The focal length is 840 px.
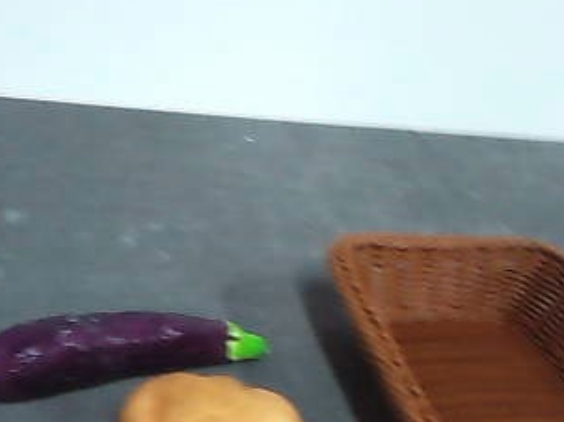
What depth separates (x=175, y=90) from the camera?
0.815 meters

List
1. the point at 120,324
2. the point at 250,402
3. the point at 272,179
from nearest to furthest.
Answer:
the point at 250,402 → the point at 120,324 → the point at 272,179

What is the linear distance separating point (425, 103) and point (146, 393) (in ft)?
1.891

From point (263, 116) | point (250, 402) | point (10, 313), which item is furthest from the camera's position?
point (263, 116)

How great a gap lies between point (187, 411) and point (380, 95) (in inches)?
21.72

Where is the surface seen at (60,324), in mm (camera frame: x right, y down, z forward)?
(-121, 62, 458)

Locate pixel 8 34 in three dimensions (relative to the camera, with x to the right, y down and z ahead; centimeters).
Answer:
(-23.2, -14.9, 73.9)

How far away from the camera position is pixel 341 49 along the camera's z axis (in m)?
0.840

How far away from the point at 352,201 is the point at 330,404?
0.267 meters

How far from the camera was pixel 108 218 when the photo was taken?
2.070ft

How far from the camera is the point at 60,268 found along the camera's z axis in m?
0.566

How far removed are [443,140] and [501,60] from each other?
99 mm

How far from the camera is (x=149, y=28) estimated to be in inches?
30.43

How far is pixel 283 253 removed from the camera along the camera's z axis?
64.6cm

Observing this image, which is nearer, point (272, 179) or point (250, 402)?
point (250, 402)

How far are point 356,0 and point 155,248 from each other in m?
0.341

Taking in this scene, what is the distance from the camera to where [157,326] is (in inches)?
19.03

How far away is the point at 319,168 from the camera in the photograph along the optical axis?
2.579 ft

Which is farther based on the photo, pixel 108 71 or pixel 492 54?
pixel 492 54

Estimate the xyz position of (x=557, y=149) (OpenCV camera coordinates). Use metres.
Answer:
(0.308, -0.068, 0.958)

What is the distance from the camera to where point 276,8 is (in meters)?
0.797

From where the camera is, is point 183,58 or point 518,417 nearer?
point 518,417

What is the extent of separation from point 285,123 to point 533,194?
10.07 inches
